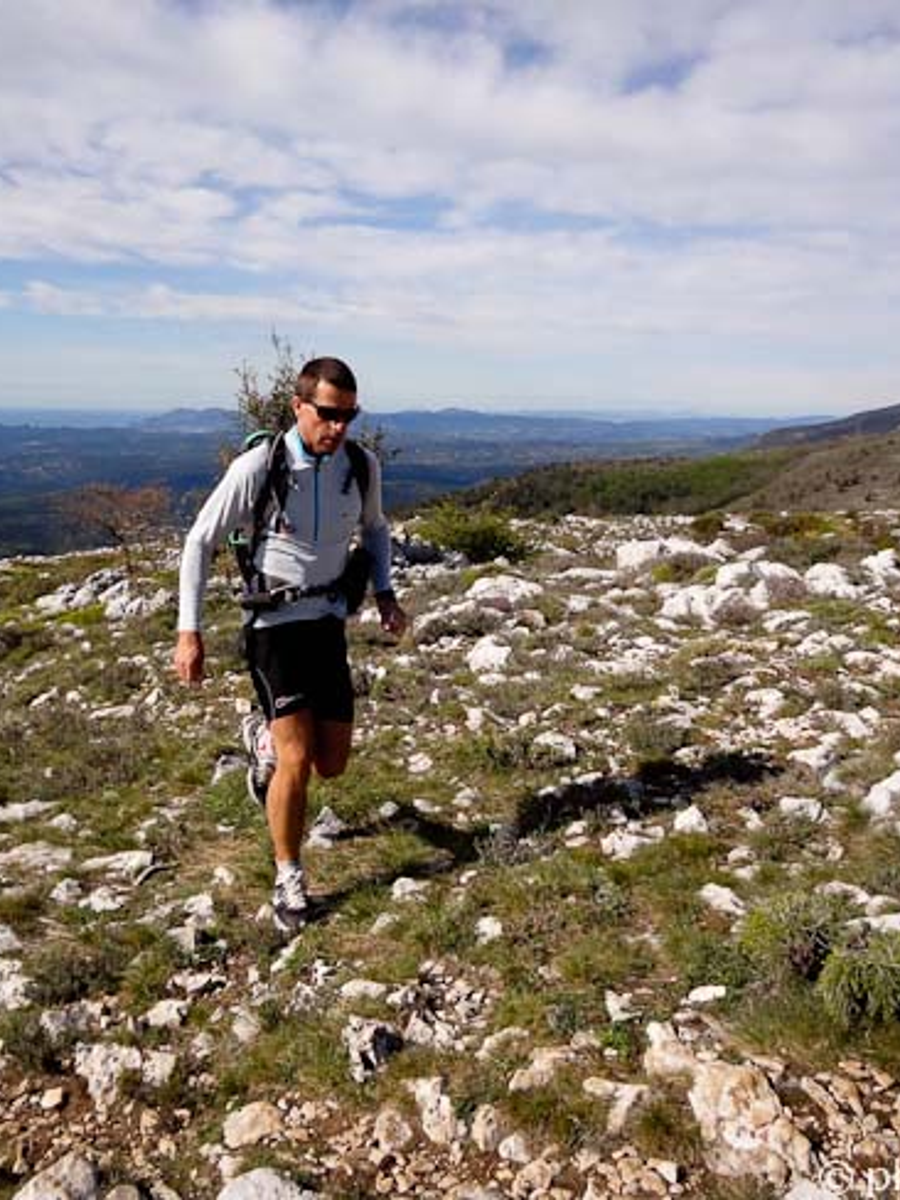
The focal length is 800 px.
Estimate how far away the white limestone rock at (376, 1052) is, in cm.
389.6
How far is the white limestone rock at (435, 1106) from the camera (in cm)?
356.2
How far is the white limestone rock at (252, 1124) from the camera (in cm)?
360.4
